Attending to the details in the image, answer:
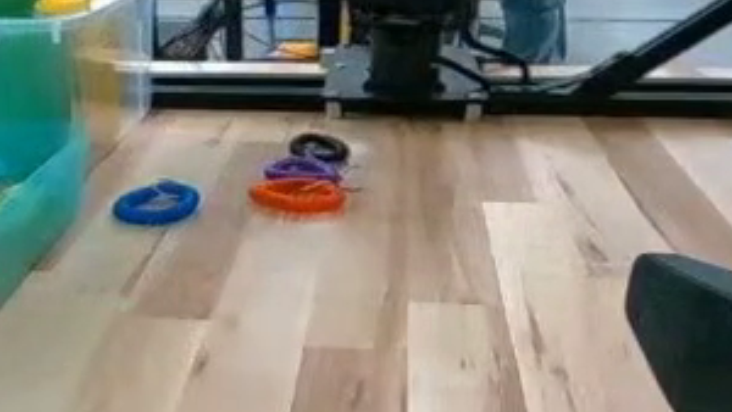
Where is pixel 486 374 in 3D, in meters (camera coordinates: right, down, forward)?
(0.058, 0.083, 0.415)

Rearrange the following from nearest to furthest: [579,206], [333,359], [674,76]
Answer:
[333,359] → [579,206] → [674,76]

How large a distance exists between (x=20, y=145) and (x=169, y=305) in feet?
0.65

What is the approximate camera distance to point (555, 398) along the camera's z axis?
1.324 ft

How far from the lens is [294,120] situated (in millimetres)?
750

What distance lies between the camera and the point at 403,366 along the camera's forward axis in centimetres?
41.6

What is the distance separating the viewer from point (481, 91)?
2.560 feet

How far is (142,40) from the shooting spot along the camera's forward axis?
0.72 m

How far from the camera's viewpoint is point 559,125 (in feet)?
2.49

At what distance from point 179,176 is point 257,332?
0.23 meters

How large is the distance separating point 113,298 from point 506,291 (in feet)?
0.76

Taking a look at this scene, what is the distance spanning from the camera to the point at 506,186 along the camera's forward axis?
63.1 centimetres

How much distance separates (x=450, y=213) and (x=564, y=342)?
15.6 centimetres

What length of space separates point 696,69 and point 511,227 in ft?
1.33

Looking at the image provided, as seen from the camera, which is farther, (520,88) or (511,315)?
(520,88)

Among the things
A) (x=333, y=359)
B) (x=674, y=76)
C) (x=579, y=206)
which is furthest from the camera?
(x=674, y=76)

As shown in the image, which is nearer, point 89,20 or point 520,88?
point 89,20

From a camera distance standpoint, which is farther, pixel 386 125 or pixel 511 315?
pixel 386 125

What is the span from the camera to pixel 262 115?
76.3 cm

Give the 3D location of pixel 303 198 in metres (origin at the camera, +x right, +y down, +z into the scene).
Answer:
(-0.047, -0.006, 0.581)

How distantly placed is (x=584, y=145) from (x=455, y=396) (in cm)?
38.1

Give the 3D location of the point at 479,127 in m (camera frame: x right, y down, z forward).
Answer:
(0.100, -0.073, 0.752)

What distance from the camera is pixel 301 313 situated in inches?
17.89
